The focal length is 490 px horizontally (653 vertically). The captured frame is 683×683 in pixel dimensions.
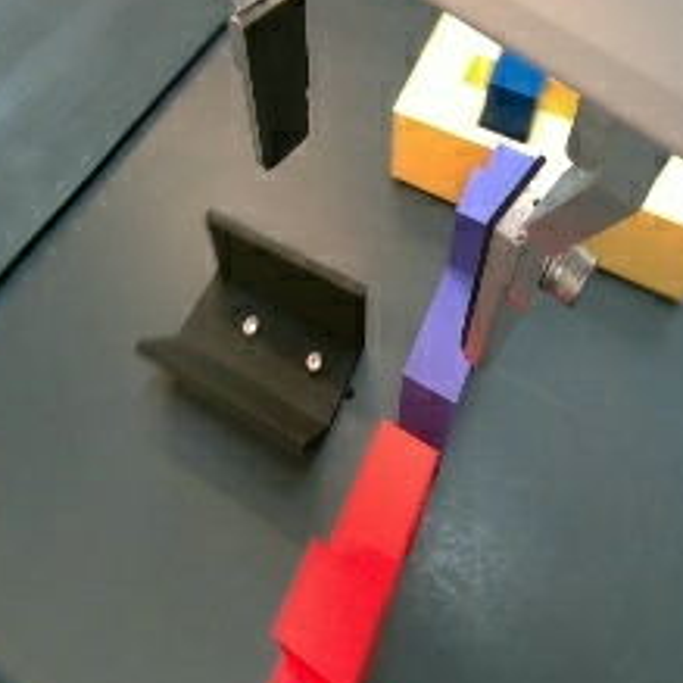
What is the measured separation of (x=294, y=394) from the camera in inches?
12.61

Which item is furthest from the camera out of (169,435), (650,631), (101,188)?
(101,188)

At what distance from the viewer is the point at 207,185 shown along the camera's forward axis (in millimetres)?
411

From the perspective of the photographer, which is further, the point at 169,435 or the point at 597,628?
the point at 169,435

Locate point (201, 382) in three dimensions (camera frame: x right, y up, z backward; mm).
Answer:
(-83, -18, -289)

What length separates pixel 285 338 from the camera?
0.338m

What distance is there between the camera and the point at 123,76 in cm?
43.5

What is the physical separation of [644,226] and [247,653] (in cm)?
32.0

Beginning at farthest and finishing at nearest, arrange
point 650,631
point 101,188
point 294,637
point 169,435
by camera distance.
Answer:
point 101,188 → point 169,435 → point 650,631 → point 294,637

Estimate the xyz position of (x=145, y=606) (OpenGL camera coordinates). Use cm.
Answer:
(-11.0, -11.1, -27.3)

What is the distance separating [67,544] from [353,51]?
0.409 metres

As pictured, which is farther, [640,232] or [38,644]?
[640,232]

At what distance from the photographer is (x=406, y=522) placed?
222mm

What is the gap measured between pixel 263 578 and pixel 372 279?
0.577 ft

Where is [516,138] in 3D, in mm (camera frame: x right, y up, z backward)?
(127, 110, -348)

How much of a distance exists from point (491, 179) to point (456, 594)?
0.174 metres

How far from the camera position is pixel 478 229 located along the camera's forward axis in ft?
0.840

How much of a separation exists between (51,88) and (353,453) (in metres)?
0.339

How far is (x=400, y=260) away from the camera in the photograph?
37.2cm

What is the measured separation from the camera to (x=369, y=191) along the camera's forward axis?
1.325ft

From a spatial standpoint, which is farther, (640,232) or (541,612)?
(640,232)

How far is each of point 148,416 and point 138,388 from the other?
19mm

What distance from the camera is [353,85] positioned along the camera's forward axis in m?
0.464
